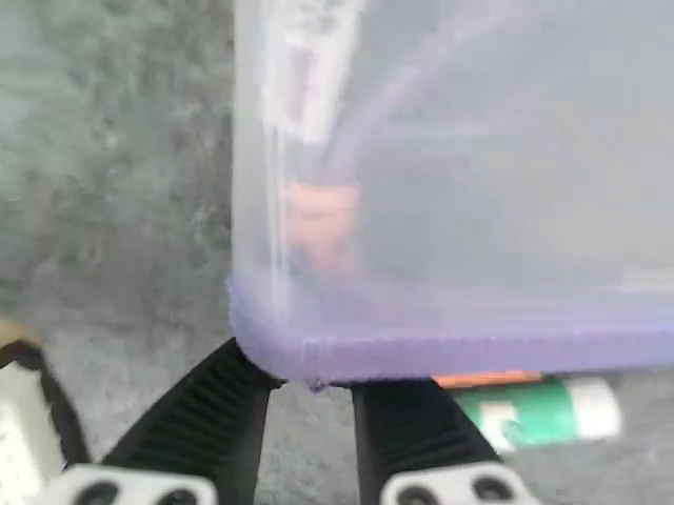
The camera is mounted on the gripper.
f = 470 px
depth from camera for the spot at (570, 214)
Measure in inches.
Looks like 5 in.
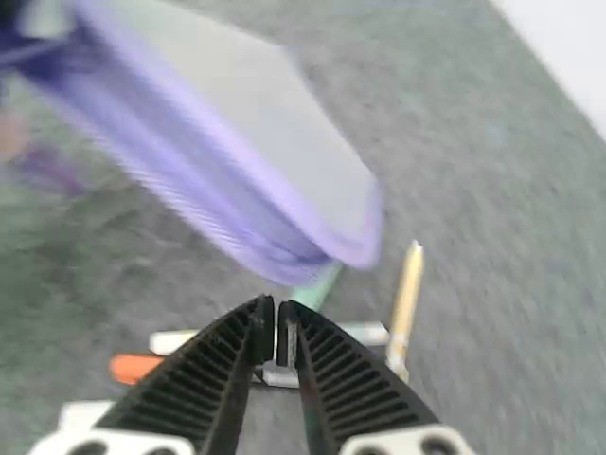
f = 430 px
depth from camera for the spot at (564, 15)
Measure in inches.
Looks like 15 in.
